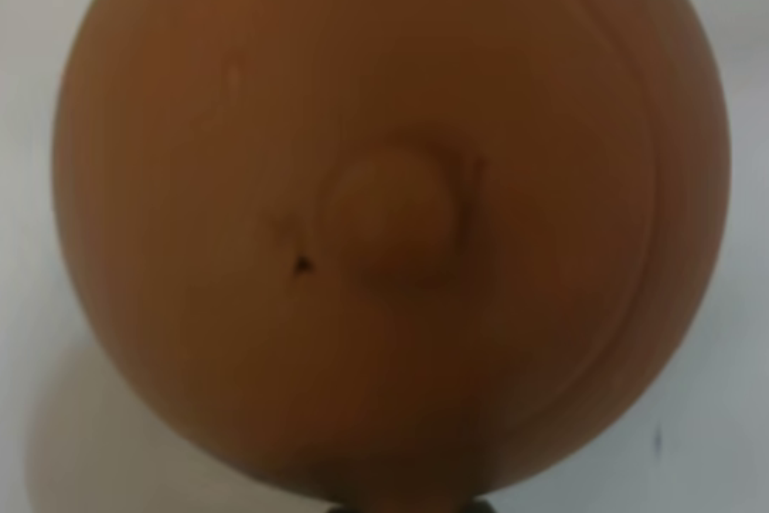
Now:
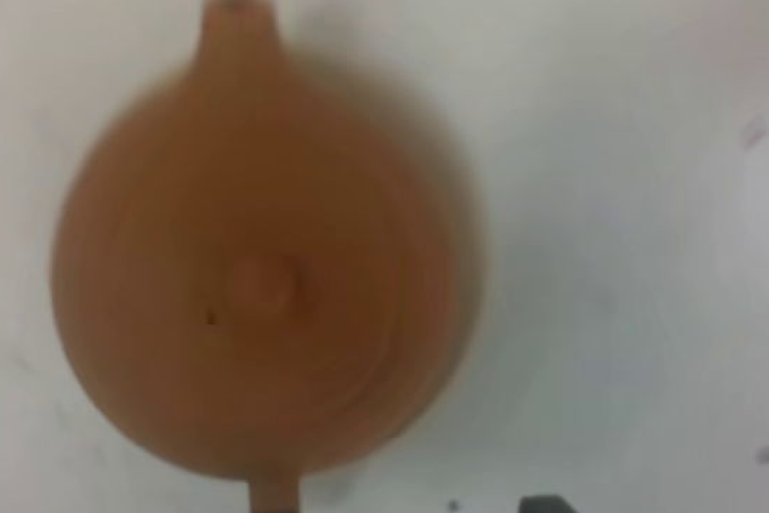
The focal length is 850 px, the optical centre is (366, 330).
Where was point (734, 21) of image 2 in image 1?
[730, 289]
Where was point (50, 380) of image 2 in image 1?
out of view
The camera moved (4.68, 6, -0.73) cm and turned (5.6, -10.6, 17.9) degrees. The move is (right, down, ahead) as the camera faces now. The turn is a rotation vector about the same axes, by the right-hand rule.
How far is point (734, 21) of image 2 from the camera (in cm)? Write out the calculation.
Match in image 1: (730, 289)
Lens distortion: small
Corrected for the turn = (730, 289) rotated by (-5.6, 10.6, -17.9) degrees = (907, 225)
Shift in y = 225 - 21 = 204 px
Pixels from centre = 225 - 330 = -105 px
Depth = (focal length · move down - pixels from centre · move ahead) / shift = (850 · 6 - (-105) · (-0.73)) / 204 = (5100 - 76.65) / 204 = 5023.35 / 204 = 24.6 cm
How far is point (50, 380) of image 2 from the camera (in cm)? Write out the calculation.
Match in image 1: out of view, so can't triangulate
Depth by eye ≈ 24.5 cm
